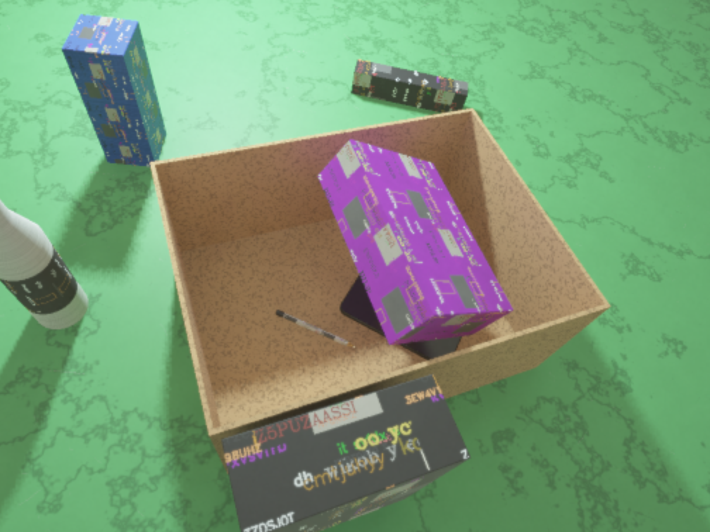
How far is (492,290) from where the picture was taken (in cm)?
52.1

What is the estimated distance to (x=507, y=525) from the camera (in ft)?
1.756

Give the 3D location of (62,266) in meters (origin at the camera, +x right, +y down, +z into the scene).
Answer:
(-0.321, 0.001, 0.533)

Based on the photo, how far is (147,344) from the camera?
589mm

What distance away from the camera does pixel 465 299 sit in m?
0.476

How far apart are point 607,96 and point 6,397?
1.097m

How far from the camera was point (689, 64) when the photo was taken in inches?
42.53

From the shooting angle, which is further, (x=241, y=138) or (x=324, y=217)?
(x=241, y=138)

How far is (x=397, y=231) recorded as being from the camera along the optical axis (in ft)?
1.529

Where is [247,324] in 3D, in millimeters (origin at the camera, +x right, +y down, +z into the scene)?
(-136, 74, 617)

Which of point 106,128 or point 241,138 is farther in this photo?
point 241,138

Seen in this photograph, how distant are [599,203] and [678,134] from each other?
0.283 meters

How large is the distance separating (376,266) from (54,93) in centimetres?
66.2

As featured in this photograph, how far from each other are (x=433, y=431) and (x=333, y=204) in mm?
262

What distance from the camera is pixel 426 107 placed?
0.884 m

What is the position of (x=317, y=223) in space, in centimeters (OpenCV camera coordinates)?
(-5.4, -6.3, 71.7)

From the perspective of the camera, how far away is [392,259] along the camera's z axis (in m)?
0.462

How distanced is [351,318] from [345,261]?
91 millimetres

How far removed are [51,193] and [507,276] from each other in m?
0.640

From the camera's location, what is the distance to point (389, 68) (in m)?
0.863
